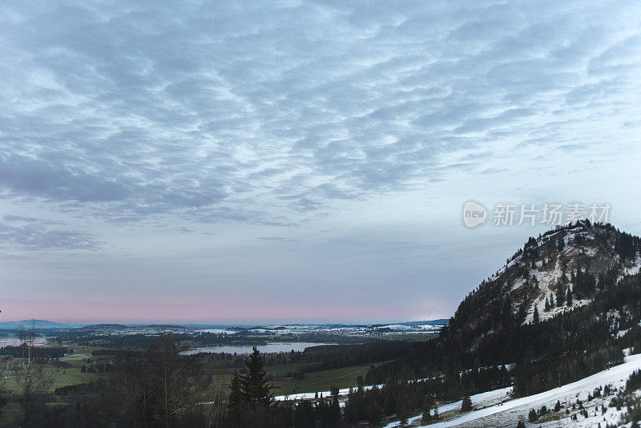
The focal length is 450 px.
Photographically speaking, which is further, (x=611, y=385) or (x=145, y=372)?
(x=611, y=385)

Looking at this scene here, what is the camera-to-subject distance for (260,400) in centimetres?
5669

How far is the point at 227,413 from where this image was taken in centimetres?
5838

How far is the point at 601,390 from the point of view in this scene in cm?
6462

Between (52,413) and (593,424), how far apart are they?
79908mm

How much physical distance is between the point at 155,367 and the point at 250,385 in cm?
1436

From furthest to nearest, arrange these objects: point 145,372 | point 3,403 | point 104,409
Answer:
point 104,409
point 145,372
point 3,403

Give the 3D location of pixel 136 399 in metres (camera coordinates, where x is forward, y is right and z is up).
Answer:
(52.59, -21.41, -21.60)

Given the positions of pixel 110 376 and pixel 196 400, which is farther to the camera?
pixel 110 376

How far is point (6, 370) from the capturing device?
66.2 meters

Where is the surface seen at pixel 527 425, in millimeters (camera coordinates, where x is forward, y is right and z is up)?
(59781, 27416, -28052)

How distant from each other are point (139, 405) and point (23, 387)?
15.9 m

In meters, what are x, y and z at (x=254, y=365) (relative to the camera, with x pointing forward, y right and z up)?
(58.34, -8.54, -19.61)

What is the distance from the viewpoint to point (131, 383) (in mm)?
53688

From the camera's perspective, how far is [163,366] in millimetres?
44594

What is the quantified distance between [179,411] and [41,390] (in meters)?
27.6

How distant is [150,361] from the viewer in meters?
48.3

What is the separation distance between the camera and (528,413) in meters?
68.0

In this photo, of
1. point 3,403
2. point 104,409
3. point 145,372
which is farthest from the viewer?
point 104,409

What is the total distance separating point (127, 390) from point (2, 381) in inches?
580

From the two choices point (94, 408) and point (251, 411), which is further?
point (94, 408)

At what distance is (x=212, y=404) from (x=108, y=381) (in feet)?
59.5

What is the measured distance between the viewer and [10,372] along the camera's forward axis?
76.2m
